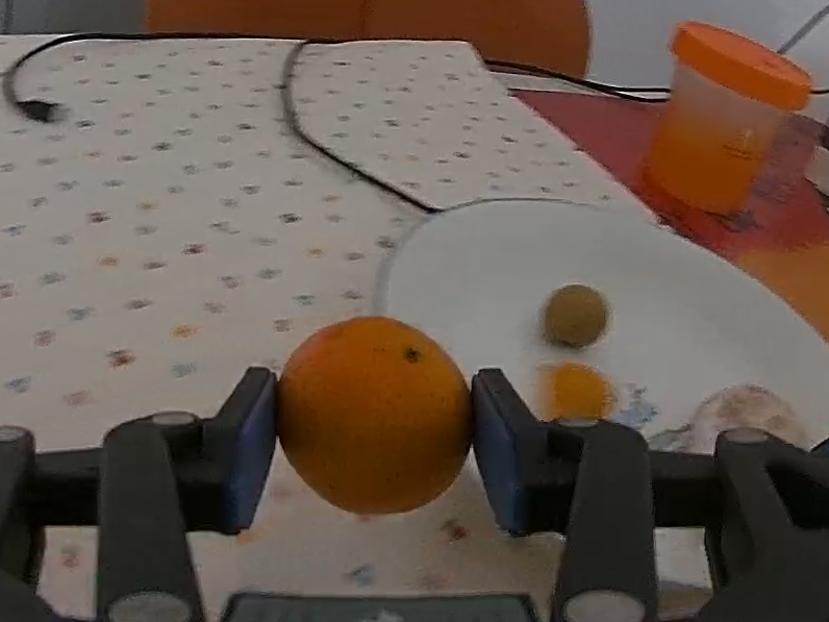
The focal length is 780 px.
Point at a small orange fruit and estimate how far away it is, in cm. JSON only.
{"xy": [372, 401], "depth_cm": 13.3}
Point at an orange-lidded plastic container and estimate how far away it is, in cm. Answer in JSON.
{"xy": [725, 110], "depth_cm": 45.5}
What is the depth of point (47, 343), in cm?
24.8
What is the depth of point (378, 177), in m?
0.387
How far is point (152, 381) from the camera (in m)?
0.246
